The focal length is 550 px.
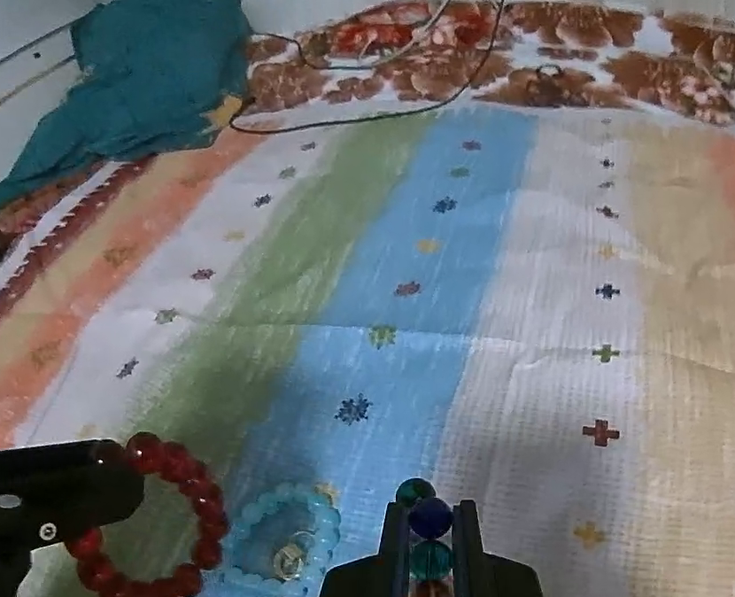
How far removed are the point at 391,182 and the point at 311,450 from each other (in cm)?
30.4

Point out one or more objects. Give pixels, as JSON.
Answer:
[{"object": "multicoloured bead bracelet", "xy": [429, 568]}, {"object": "ring", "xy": [158, 537]}, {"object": "light blue bracelet", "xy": [286, 537]}]

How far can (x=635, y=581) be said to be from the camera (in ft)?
0.652

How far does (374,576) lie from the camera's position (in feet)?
0.283

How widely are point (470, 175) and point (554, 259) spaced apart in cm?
15.9

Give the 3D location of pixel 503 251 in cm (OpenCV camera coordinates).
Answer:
(10.2, -3.8, 40.6)

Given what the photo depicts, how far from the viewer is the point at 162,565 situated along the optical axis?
0.255 m

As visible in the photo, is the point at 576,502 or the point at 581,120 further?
the point at 581,120

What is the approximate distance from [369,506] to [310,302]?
18.1 centimetres

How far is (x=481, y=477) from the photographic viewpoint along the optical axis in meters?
0.261

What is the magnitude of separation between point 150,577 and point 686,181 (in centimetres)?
53.8

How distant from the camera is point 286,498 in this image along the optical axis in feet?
0.916

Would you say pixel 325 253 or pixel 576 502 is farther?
pixel 325 253

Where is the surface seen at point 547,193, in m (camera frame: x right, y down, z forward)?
(0.157, -0.098, 0.463)

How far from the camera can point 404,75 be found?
763mm

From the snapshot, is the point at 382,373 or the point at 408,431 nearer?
the point at 408,431

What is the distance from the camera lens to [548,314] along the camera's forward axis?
0.341 meters

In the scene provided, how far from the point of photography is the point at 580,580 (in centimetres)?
20.6
